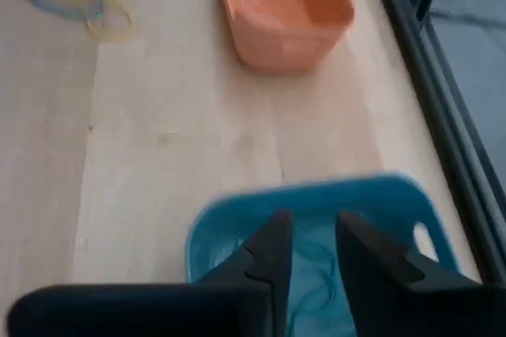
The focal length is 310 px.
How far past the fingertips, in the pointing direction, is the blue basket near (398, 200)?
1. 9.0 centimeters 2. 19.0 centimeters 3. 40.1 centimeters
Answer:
1
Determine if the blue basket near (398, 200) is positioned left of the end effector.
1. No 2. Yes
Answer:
1
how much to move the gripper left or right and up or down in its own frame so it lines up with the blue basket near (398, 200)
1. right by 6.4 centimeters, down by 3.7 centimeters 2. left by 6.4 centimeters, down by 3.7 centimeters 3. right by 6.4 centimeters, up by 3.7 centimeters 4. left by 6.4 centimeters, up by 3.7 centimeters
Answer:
1
